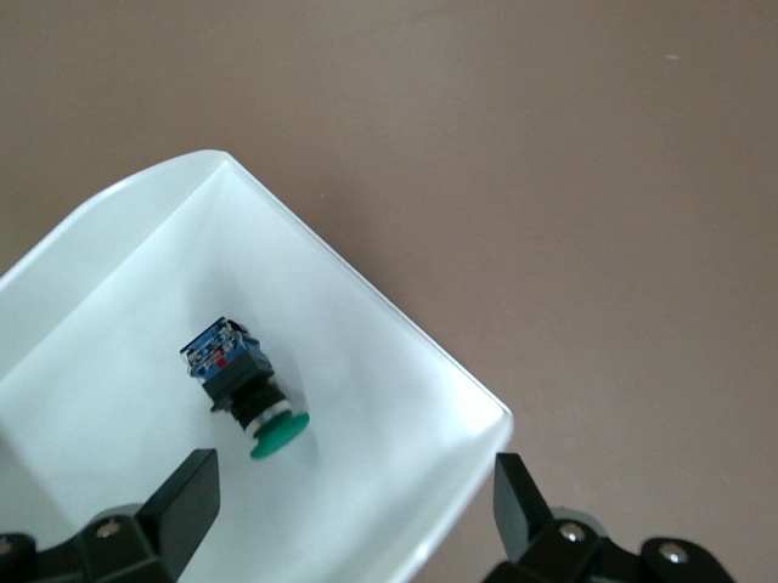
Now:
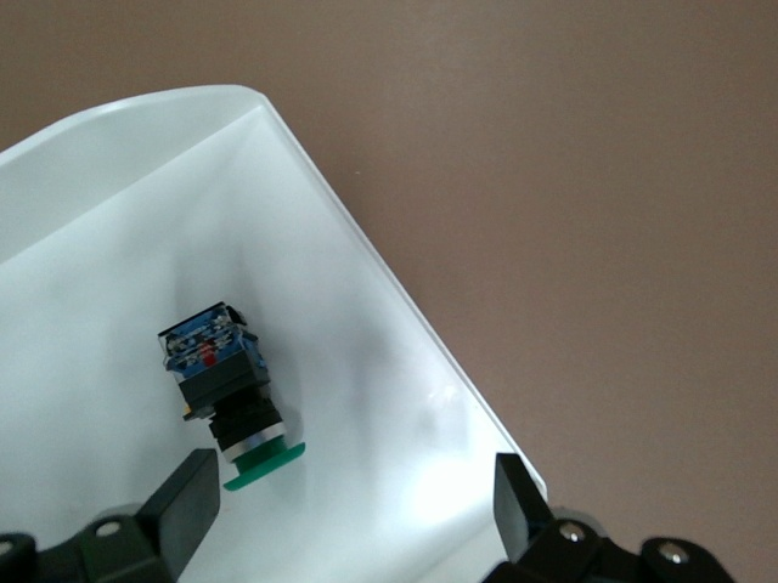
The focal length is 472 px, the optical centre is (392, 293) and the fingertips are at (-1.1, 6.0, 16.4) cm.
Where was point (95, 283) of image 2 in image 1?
[125, 324]
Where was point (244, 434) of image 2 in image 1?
[258, 411]
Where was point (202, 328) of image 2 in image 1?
[211, 339]
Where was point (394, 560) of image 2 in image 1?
[402, 494]
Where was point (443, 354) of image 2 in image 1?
[422, 337]
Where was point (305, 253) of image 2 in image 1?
[284, 268]
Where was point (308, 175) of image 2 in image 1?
[275, 208]
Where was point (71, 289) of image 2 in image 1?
[108, 333]
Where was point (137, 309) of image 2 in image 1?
[161, 337]
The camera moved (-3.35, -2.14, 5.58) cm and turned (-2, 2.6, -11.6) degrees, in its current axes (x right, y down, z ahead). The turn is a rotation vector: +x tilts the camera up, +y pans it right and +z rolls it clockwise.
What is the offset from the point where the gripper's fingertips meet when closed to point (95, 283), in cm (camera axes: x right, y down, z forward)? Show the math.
Same point in image 1: (125, 324)
Lens distortion: small
Corrected for the turn = (125, 324) rotated by (2, -2.6, 11.6) degrees = (97, 250)
Parallax in y = 250 - 283 = -33 px
Pixels from centre = 250 - 293 = -43 px
Depth = (focal length · move down - pixels from centre · move ahead) / parallax = (472 · (-2.14) - (-43) · 5.58) / (-33) = (-1010.08 - (-239.94)) / (-33) = -770.14 / (-33) = 23.3 cm
Right of the camera = (x - centre x) · depth / focal length = (95 - 392) · 23.3 / 472 = -14.7 cm
Down from the camera = (y - centre y) · depth / focal length = (283 - 293) · 23.3 / 472 = -0.5 cm
From the fingertips = (right, down, depth) - fingertips = (-14.7, -0.5, 23.3) - (-1.1, 6.0, 16.4) = (-13.6, -6.5, 6.9) cm
Would closing now pinch that exact spot? no
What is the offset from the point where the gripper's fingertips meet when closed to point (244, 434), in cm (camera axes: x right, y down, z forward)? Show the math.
Same point in image 1: (258, 411)
Lens distortion: small
Corrected for the turn = (258, 411) rotated by (2, -2.6, 11.6) degrees = (216, 364)
Parallax in y = 364 - 434 = -70 px
Pixels from centre = 364 - 293 = 71 px
Depth = (focal length · move down - pixels from centre · move ahead) / parallax = (472 · (-2.14) - 71 · 5.58) / (-70) = (-1010.08 - 396.18) / (-70) = -1406.26 / (-70) = 20.1 cm
Right of the camera = (x - centre x) · depth / focal length = (244 - 392) · 20.1 / 472 = -6.3 cm
Down from the camera = (y - centre y) · depth / focal length = (434 - 293) · 20.1 / 472 = 6.0 cm
From the fingertips = (right, down, depth) - fingertips = (-6.3, 6.0, 20.1) - (-1.1, 6.0, 16.4) = (-5.2, 0.0, 3.7) cm
Would closing now pinch that exact spot? no
